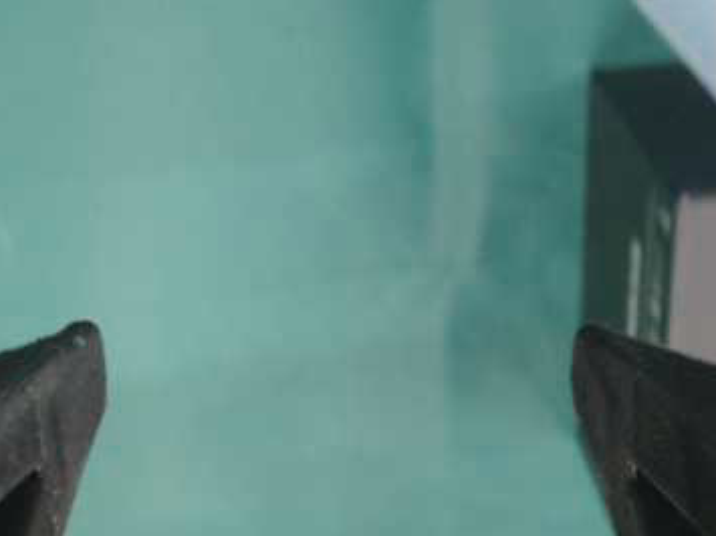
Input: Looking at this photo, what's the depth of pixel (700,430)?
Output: The depth is 0.128 m.
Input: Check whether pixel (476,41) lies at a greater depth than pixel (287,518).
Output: No
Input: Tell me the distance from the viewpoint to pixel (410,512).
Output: Close to 0.468 m.
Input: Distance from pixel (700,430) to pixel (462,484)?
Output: Approximately 0.342 m.
